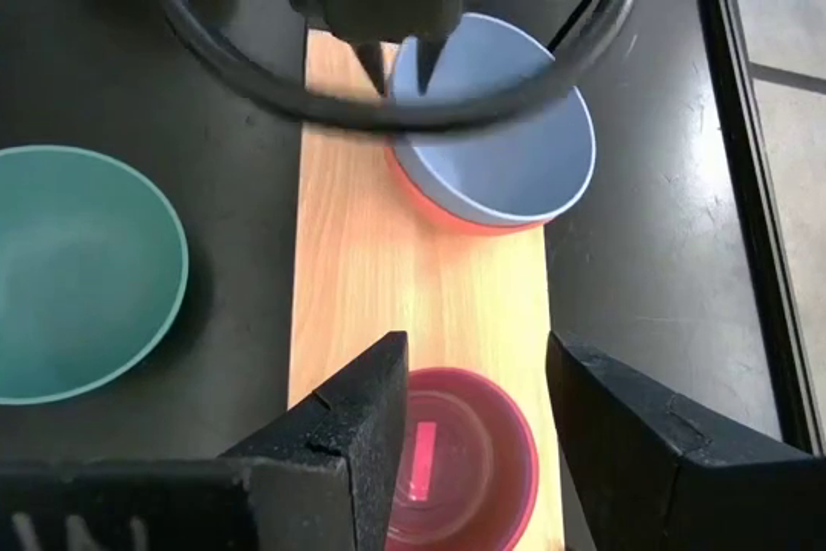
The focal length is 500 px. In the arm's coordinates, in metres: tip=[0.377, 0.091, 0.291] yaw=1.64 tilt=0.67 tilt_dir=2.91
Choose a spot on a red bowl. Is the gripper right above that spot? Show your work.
Red bowl: pixel (467, 473)
Spot straight below the gripper: (367, 400)
Error right in the image ≈ 0.061 m
Error up in the image ≈ -0.048 m
Image right, in the arm's axes = (cos(yaw), sin(yaw)) = (cos(1.64), sin(1.64)) = (-0.069, 0.998)
Image up, in the arm's axes = (-sin(yaw), cos(yaw)) = (-0.998, -0.069)
Move = error right × image right + error up × image up = 0.061 × (-0.069, 0.998) + (-0.048) × (-0.998, -0.069) = (0.044, 0.064) m
Target = tip + move = (0.377, 0.091) + (0.044, 0.064) = (0.421, 0.155) m
Distance to move = √(0.044² + 0.064²) = 0.078 m
Lined up (within 0.02 m)? 0.078 ≥ 0.02, so no
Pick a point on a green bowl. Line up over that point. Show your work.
Green bowl: pixel (69, 230)
Spot straight below the gripper: (367, 400)
Error right in the image ≈ -0.211 m
Error up in the image ≈ 0.110 m
Image right, in the arm's axes = (cos(yaw), sin(yaw)) = (cos(1.64), sin(1.64)) = (-0.069, 0.998)
Image up, in the arm's axes = (-sin(yaw), cos(yaw)) = (-0.998, -0.069)
Move = error right × image right + error up × image up = -0.211 × (-0.069, 0.998) + 0.110 × (-0.998, -0.069) = (-0.095, -0.218) m
Target = tip + move = (0.377, 0.091) + (-0.095, -0.218) = (0.282, -0.127) m
Distance to move = √((-0.095)² + (-0.218)²) = 0.238 m
Lined up before the move (within 0.02 m)? 0.238 ≥ 0.02, so no
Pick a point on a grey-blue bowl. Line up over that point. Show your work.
Grey-blue bowl: pixel (504, 175)
Spot straight below the gripper: (367, 400)
Error right in the image ≈ 0.095 m
Error up in the image ≈ 0.171 m
Image right, in the arm's axes = (cos(yaw), sin(yaw)) = (cos(1.64), sin(1.64)) = (-0.069, 0.998)
Image up, in the arm's axes = (-sin(yaw), cos(yaw)) = (-0.998, -0.069)
Move = error right × image right + error up × image up = 0.095 × (-0.069, 0.998) + 0.171 × (-0.998, -0.069) = (-0.177, 0.083) m
Target = tip + move = (0.377, 0.091) + (-0.177, 0.083) = (0.200, 0.174) m
Distance to move = √((-0.177)² + 0.083²) = 0.195 m
Lined up before the move (within 0.02 m)? 0.195 ≥ 0.02, so no
